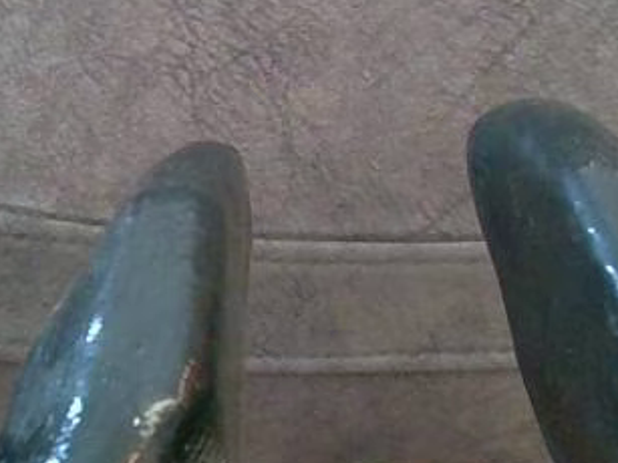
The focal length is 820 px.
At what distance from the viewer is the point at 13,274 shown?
217 millimetres

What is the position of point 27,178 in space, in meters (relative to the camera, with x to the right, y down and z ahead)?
(-0.076, -0.015, 0.214)

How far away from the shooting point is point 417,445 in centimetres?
25.0

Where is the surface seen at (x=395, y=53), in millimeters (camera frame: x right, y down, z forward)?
(24, -49, 219)

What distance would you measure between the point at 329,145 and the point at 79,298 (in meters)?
0.15

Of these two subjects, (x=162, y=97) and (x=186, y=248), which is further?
(x=162, y=97)

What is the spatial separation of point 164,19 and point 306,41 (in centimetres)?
4.2

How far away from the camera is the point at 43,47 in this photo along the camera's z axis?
0.23m

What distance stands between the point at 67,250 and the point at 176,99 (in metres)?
0.05

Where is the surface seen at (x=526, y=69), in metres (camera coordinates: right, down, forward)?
(0.058, -0.044, 0.217)

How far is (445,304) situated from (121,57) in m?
0.11

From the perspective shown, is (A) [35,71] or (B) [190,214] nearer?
(B) [190,214]

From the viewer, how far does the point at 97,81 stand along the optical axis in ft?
0.72

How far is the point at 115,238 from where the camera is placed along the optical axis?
69 millimetres

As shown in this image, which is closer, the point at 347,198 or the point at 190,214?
the point at 190,214

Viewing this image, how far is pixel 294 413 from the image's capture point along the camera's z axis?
239 mm

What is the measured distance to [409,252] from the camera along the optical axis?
21.8 cm

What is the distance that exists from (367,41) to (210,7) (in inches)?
1.83

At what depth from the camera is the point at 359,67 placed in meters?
0.22

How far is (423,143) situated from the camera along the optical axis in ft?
0.70

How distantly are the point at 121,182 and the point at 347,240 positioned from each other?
6.2cm
